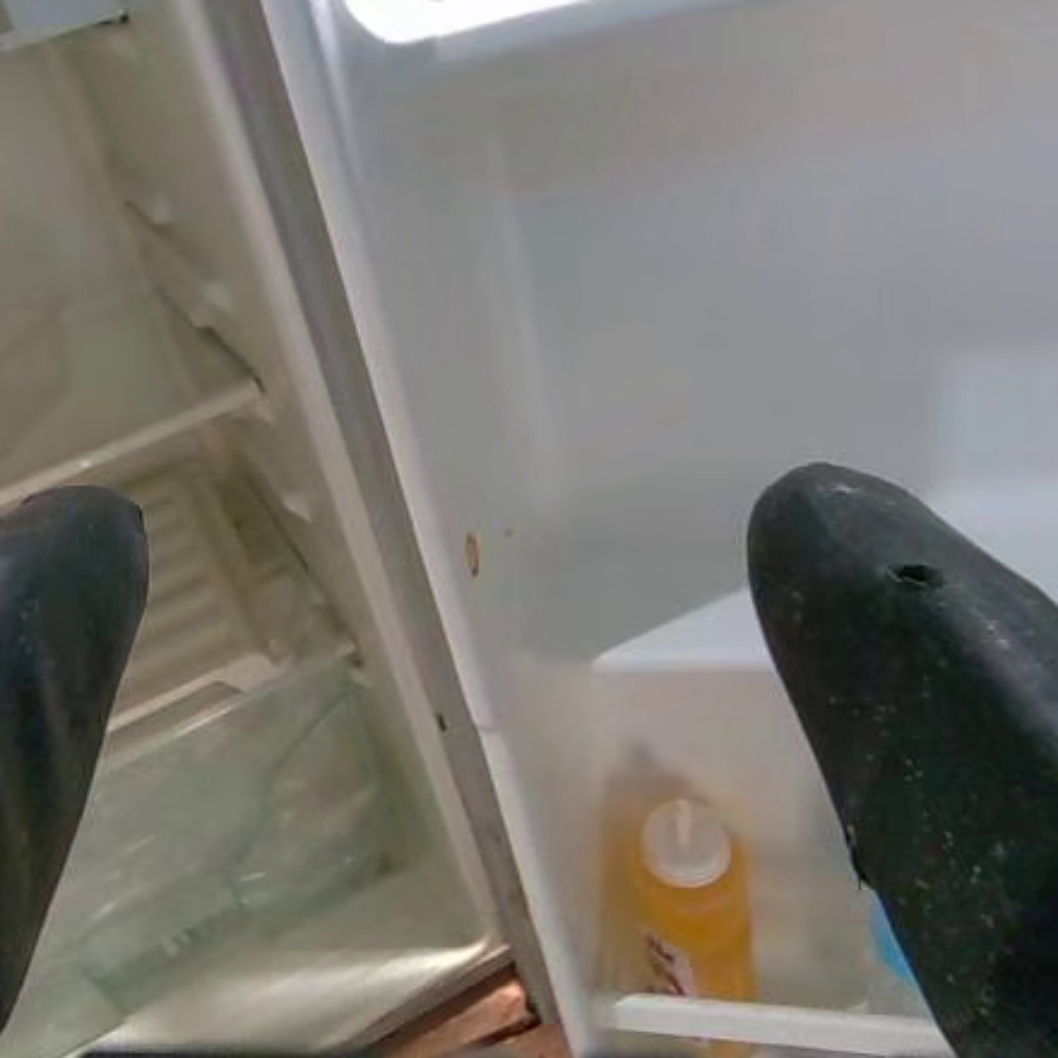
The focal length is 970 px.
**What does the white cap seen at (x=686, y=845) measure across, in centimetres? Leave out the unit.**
3.7

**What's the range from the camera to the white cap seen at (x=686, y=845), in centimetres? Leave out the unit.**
41.8

